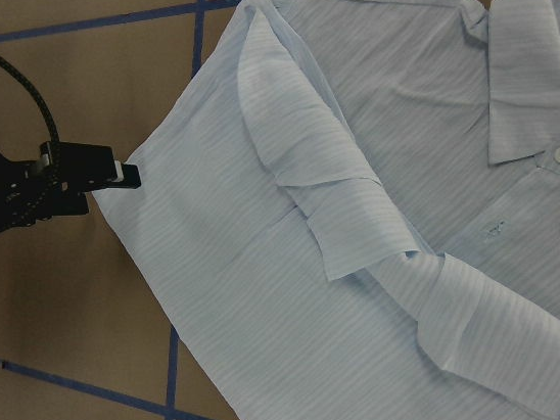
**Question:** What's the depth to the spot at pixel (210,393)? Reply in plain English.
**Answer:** Looks like 43.0 cm.

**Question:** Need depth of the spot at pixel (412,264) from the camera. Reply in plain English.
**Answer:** It's 36.1 cm away.

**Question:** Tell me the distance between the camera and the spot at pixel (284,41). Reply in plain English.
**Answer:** That's 41.6 cm.

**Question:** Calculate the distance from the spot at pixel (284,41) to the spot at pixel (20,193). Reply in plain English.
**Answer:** Best guess: 24.8 cm.

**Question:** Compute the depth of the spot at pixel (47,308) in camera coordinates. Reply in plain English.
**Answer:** Roughly 51.3 cm from the viewpoint.

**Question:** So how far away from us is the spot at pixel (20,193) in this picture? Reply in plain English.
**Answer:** It's 33.8 cm away.

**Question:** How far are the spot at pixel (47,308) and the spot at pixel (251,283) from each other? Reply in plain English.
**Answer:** It's about 25.3 cm.

